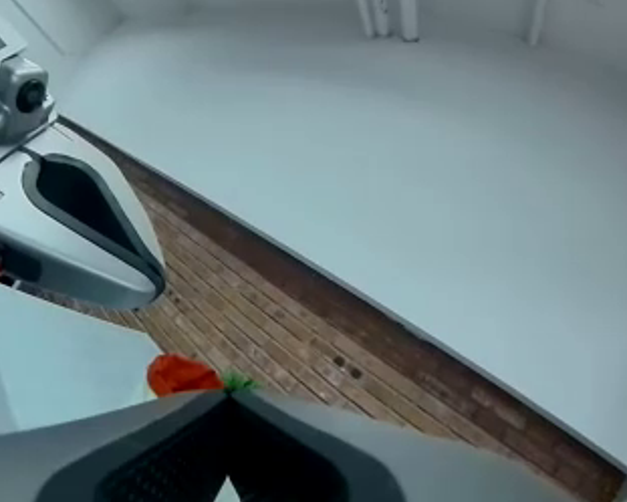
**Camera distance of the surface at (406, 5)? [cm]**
The depth is 145.6 cm.

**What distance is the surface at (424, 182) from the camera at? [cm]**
It's about 122.0 cm away.

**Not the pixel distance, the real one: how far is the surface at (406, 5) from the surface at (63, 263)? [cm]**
Roughly 202.9 cm in a straight line.

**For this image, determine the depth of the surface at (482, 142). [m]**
It's 1.240 m away.

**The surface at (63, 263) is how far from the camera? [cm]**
I'd estimate 9.3 cm.

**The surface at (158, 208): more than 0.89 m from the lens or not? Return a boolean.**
True

